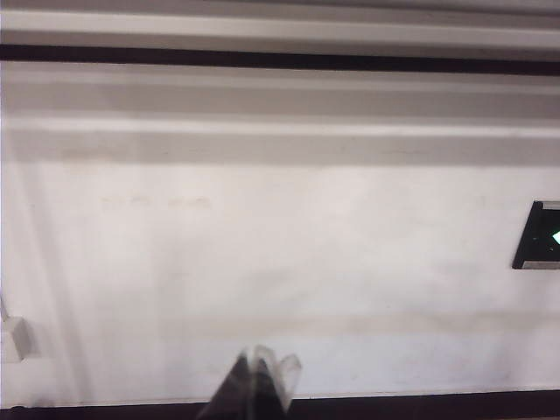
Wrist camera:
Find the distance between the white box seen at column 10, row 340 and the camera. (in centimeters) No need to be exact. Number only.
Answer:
56
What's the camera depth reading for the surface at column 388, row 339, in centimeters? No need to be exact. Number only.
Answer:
65
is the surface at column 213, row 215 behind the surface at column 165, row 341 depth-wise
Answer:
No.
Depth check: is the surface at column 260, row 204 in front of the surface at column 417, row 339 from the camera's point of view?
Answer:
Yes.
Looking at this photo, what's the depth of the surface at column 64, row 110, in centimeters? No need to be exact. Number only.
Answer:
44
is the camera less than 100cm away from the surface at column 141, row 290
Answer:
Yes.
